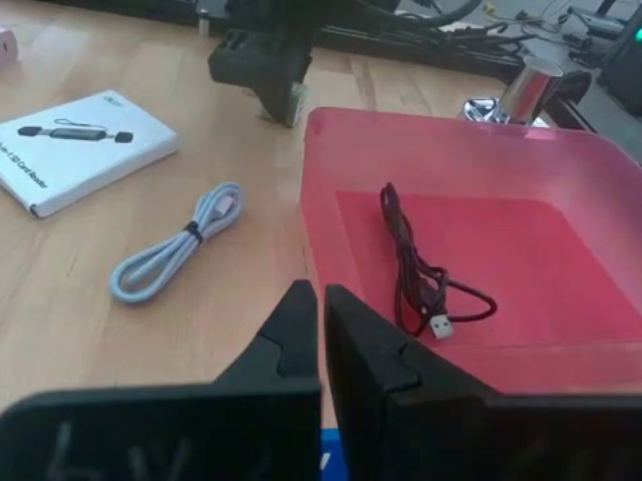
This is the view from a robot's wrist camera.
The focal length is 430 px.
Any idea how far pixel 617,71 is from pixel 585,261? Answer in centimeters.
351.8 cm
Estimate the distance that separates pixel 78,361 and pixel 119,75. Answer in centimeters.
29.3 cm
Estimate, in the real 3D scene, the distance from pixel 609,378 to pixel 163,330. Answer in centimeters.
26.2 cm
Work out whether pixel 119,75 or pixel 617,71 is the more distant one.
pixel 617,71
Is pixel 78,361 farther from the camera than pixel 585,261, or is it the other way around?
pixel 585,261
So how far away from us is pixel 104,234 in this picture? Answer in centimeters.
26.6 cm
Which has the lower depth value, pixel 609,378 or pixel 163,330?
pixel 163,330
